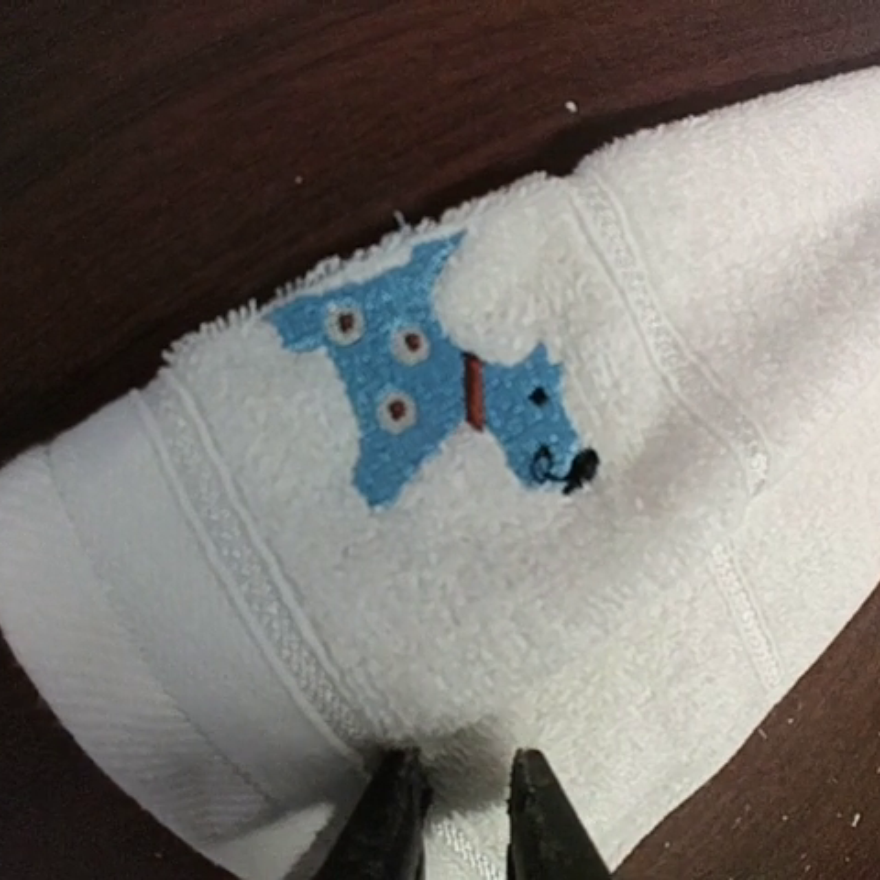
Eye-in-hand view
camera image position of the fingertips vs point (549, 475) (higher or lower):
lower
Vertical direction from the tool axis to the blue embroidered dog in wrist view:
up
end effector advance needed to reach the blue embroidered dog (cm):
2
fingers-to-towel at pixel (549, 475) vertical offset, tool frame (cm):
up: 5
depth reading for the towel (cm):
9
